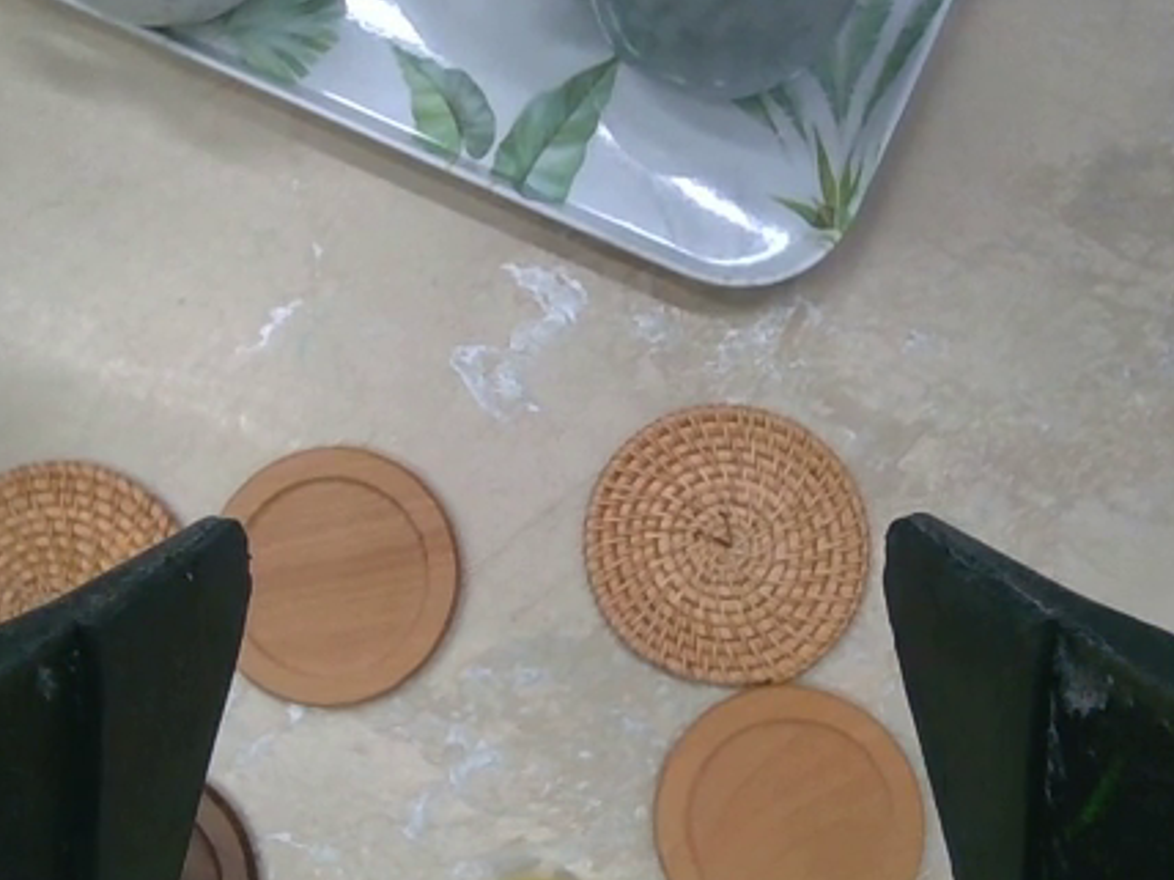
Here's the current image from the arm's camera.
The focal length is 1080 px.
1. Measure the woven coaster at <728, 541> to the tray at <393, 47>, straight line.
Approx. 22.1 centimetres
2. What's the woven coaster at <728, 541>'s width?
Approx. 9.9 centimetres
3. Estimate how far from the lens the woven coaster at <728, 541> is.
Approx. 37.9 centimetres
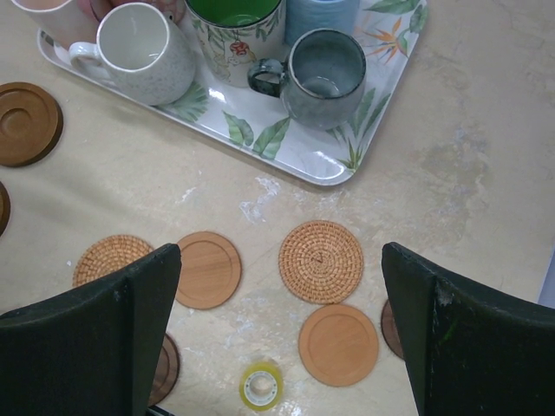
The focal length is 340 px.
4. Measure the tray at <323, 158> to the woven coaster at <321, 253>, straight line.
Approx. 11.7 centimetres
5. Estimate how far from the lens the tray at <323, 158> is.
Approx. 42.2 centimetres
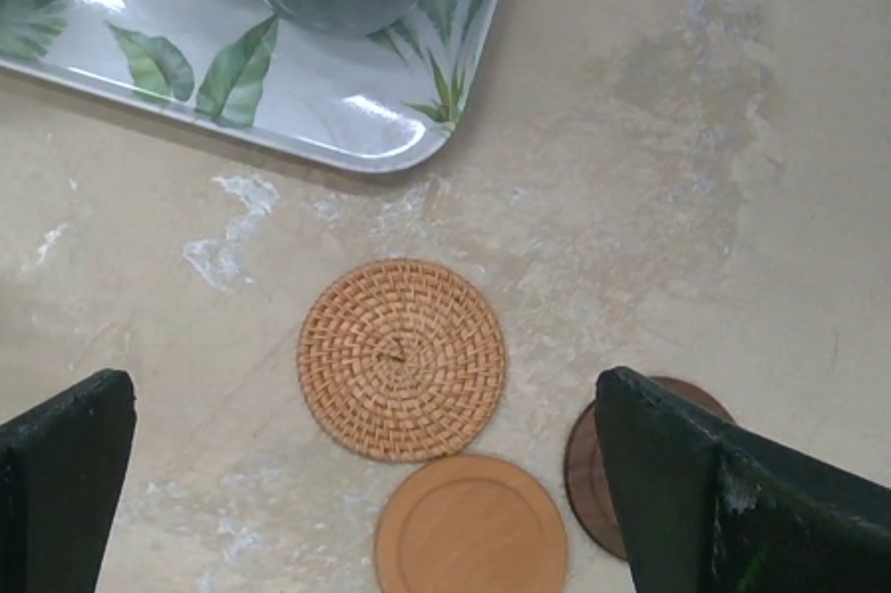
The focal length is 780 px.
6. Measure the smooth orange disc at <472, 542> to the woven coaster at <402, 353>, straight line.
Approx. 9.4 centimetres
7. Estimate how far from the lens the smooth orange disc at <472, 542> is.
Approx. 36.7 centimetres
